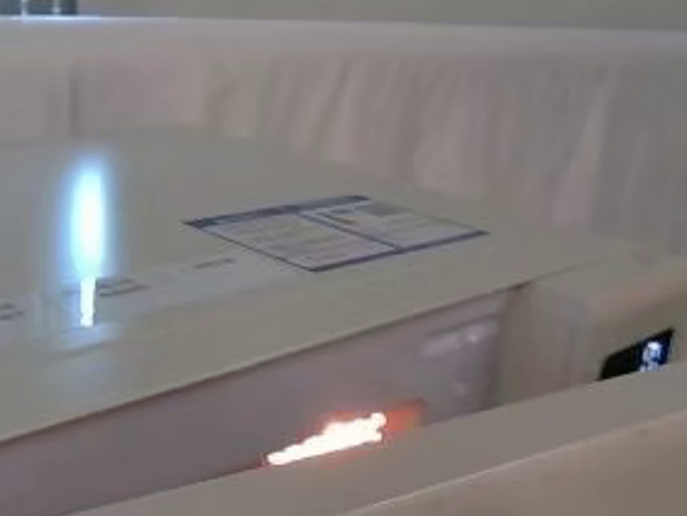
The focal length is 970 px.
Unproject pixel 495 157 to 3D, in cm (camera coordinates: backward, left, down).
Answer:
(-78.8, -11.8, -7.8)

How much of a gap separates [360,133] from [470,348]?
39.8 centimetres

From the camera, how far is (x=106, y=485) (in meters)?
0.201

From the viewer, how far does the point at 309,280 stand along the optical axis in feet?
0.955

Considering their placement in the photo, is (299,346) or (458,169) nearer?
(299,346)

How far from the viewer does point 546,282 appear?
314 millimetres

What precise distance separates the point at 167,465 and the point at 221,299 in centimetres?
6.4

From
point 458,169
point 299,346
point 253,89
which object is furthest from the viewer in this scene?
point 458,169

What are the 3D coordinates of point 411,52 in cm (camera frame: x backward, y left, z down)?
(-70.2, -4.7, -14.4)

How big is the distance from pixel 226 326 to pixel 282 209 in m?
0.132

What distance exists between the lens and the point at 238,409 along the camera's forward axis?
228 millimetres

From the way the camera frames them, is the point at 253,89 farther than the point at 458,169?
No

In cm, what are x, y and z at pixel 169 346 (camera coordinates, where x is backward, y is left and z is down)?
(-23.3, 4.2, 2.2)

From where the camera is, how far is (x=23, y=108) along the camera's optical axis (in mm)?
507

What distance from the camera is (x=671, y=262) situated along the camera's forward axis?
0.351 m

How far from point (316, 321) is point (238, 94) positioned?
370 mm

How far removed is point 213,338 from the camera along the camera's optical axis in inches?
9.42

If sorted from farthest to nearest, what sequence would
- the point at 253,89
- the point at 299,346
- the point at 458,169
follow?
the point at 458,169, the point at 253,89, the point at 299,346

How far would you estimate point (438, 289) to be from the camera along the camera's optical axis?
293mm

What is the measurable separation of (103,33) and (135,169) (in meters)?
0.154

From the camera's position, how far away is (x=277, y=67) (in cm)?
62.4

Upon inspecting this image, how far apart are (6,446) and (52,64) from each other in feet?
1.233
